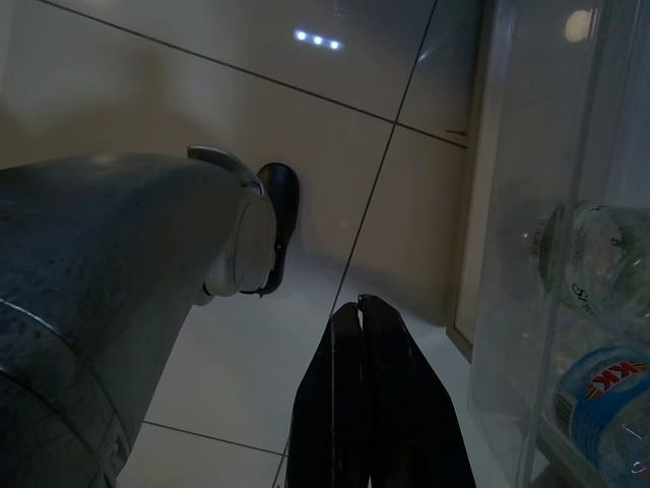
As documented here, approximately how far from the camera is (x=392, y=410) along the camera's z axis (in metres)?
0.07

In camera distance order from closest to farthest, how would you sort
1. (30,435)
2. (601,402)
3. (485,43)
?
1. (30,435)
2. (601,402)
3. (485,43)

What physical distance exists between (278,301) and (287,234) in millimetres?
114

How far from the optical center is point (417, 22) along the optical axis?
0.60 metres

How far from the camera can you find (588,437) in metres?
0.20

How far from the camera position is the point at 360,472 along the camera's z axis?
6.3 cm

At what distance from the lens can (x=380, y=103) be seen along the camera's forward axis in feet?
2.02

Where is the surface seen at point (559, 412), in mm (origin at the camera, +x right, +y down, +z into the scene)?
(131, 97, 228)

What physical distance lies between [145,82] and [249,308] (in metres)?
0.38

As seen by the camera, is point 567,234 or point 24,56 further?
point 24,56

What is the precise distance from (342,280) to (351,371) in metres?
0.59

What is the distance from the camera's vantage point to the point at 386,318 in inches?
3.49

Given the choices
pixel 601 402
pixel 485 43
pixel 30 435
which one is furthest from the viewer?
pixel 485 43

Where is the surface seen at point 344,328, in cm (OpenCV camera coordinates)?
(0.4, 1.9, 8.7)

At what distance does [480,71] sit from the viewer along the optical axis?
58.2cm

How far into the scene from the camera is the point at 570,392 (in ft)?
0.73

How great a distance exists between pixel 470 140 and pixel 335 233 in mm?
248

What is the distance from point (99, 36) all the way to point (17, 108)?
0.16 metres

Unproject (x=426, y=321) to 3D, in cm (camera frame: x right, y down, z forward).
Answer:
(17.0, 13.9, 68.9)

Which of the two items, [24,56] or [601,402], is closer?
[601,402]

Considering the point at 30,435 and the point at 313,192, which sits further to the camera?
the point at 313,192

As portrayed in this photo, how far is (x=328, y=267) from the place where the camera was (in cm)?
66.2

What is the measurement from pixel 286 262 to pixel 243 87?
0.894 feet
